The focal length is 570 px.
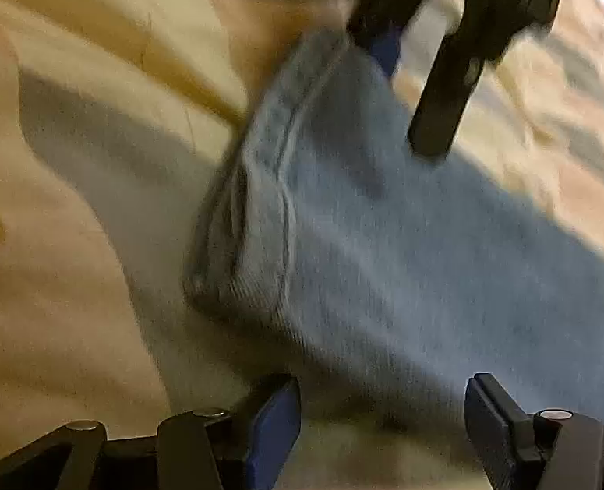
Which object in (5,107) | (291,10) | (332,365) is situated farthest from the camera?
(291,10)

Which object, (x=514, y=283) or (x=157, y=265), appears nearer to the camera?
(x=157, y=265)

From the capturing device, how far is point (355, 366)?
0.513 feet

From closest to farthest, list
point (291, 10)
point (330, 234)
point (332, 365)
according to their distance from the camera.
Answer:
point (332, 365)
point (330, 234)
point (291, 10)

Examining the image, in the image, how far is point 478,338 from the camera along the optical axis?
0.673 feet

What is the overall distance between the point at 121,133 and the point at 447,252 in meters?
0.13

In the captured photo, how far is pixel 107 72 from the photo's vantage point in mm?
154

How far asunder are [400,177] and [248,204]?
3.32 inches

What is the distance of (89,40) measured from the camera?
0.501ft

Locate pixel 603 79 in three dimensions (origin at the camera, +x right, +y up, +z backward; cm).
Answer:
(40.7, 23.1, -69.6)

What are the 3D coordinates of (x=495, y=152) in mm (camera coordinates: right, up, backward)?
(106, 52, -307)

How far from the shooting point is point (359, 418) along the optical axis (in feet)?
0.52

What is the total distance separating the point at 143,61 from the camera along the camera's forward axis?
0.540ft

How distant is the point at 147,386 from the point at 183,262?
1.42 inches

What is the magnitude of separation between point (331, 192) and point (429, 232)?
4.8 centimetres

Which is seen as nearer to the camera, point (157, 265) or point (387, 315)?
point (157, 265)

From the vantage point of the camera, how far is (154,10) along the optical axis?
175 millimetres

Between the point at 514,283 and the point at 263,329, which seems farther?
the point at 514,283

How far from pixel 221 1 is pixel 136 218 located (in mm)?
101

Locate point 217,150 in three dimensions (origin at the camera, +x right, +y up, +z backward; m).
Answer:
(-0.026, 0.028, -0.174)

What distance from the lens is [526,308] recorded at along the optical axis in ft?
0.79

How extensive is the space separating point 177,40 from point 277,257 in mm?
79

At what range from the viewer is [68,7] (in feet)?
0.49
